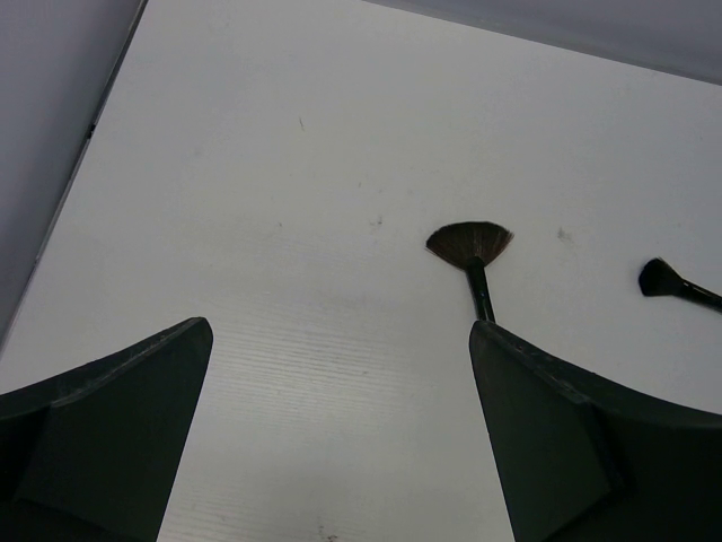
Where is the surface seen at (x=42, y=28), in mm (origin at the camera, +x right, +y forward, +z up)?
(-269, 373, 213)

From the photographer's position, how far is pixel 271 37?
19.02 inches

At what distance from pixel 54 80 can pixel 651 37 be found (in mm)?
672

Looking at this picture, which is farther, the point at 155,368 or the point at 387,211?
the point at 387,211

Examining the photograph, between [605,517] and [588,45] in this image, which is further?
[588,45]

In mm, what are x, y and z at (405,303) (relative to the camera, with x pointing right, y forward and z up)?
(45, 405, -23)

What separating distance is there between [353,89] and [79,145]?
0.28m

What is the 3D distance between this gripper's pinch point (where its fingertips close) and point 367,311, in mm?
249

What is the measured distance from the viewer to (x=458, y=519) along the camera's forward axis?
352 mm

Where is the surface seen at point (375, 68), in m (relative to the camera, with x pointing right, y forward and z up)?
(0.020, 0.488, 0.233)

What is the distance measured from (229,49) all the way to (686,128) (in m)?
0.54

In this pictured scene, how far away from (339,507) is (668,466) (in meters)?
0.33

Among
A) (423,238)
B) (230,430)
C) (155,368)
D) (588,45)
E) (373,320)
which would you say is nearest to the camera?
(155,368)

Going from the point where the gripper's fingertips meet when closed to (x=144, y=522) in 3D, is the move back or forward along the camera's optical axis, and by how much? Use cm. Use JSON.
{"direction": "back", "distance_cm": 4.4}

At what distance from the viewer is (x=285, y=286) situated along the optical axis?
1.296 feet

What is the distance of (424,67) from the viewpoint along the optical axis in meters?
0.50

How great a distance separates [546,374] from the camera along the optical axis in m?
0.09

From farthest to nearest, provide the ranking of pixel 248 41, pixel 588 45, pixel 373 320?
1. pixel 588 45
2. pixel 248 41
3. pixel 373 320

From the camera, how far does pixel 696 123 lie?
1.724 ft

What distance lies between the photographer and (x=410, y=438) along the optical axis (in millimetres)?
367

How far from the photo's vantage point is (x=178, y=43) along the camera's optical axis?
1.525 feet

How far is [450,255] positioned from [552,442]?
34.1 cm

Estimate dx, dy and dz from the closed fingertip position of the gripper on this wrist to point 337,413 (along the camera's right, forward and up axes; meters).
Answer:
(-0.010, 0.217, -0.096)

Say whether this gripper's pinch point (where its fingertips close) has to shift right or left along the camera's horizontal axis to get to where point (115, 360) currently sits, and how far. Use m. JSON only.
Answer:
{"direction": "left", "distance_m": 0.051}

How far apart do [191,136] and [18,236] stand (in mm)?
176

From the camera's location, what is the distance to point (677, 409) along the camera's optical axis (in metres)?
0.08

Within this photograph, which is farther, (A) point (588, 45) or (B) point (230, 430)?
(A) point (588, 45)
